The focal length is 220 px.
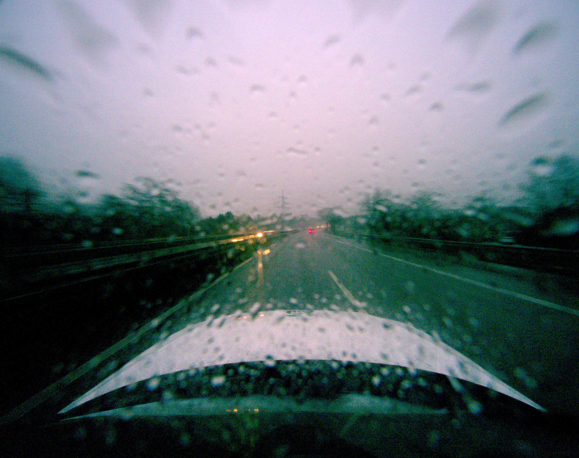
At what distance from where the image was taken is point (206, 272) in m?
7.48

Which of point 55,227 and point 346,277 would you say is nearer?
point 346,277

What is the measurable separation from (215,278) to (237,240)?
7674mm

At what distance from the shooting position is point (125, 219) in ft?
88.1

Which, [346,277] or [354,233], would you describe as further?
[354,233]

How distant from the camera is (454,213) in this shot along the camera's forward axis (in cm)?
2129

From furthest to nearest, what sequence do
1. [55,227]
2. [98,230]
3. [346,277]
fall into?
[98,230], [55,227], [346,277]

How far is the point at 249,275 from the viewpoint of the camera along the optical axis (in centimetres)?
700

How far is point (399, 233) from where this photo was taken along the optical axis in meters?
29.8

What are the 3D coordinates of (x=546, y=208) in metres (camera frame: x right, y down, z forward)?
(13.15, -0.98, 11.28)

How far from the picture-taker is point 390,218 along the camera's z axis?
100 ft

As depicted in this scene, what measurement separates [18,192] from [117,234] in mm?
10402

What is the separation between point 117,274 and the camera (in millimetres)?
4238

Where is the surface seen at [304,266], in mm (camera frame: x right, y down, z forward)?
(459, 1589, 8985)

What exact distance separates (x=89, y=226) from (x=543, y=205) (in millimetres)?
35450

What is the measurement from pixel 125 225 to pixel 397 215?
3553 cm

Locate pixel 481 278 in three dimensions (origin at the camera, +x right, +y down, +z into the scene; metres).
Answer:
(5.53, 1.49, 6.37)

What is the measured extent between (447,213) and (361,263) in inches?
717

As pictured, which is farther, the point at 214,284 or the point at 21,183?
the point at 21,183

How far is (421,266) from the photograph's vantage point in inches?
343

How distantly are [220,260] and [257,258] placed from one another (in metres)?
1.94

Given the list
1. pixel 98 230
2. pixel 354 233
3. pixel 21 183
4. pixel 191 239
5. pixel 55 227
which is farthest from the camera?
pixel 354 233

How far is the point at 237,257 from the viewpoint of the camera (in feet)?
37.3
